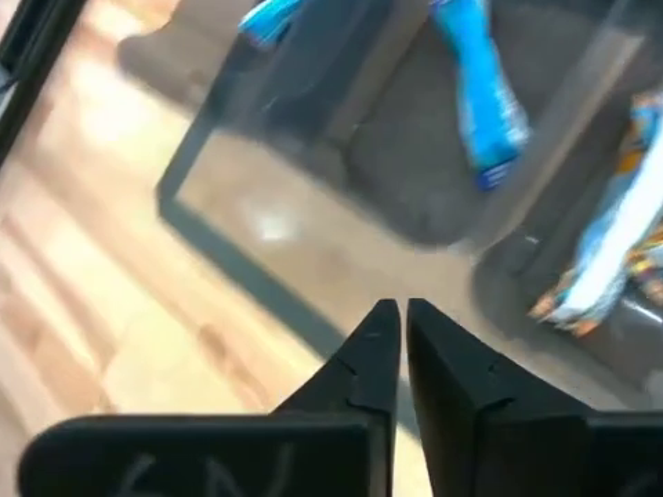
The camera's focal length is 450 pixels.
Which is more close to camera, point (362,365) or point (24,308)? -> Point (362,365).
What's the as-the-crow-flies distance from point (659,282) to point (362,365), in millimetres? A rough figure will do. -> 205 millimetres.
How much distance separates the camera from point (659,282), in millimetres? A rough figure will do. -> 206 millimetres.
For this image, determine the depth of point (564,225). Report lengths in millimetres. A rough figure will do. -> 243 millimetres.
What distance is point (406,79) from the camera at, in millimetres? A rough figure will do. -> 305 millimetres.
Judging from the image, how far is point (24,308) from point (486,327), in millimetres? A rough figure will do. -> 449 millimetres.
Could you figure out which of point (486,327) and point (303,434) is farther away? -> Point (486,327).
